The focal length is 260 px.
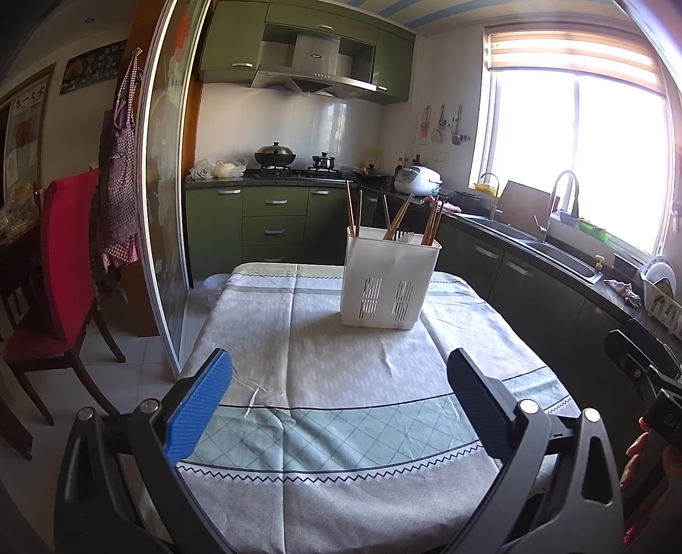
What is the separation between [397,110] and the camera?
2.083 m

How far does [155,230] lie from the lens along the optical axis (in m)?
0.875

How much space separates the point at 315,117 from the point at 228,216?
1.227 metres

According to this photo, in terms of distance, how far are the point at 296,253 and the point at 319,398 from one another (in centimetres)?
176.0

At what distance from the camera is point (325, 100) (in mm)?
2003

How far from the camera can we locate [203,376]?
86mm

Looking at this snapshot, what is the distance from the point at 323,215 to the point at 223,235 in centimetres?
74.7

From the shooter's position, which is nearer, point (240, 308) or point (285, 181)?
point (240, 308)

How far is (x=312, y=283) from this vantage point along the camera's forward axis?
567 millimetres

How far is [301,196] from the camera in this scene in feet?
5.904

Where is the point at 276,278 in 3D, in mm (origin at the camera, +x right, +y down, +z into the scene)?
(-136, -2, 567)

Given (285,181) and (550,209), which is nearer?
(550,209)

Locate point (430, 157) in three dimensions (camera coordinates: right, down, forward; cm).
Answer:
(75.3, -100.0, 190.8)

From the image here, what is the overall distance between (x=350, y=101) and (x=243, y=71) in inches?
43.35

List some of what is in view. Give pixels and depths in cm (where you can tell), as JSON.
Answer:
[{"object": "red chair", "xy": [55, 273]}, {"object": "white slotted utensil holder", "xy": [390, 284], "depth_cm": 40.3}, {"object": "glass sliding door", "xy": [163, 255]}]

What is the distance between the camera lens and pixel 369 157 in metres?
2.383

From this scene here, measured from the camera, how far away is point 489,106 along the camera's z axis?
4.506 ft

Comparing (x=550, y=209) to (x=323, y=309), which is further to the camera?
(x=550, y=209)
